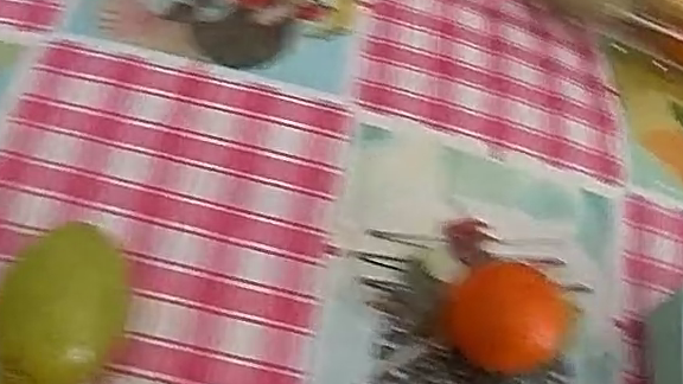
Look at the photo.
(1) Can you estimate how wide the small orange located at column 508, row 318 actually is, in millimetres? Say it as you would aloud.
Solution: forty millimetres
(2) How far away from the viewer does the small orange located at column 508, row 318 sit, in millimetres? Say it as you would aloud.
Solution: two hundred twenty-eight millimetres
(3) I'd like the distance from the camera to the green fruit located at column 59, row 312. Give it in millimetres. Say it as you would aloud.
Solution: one hundred eighty-eight millimetres
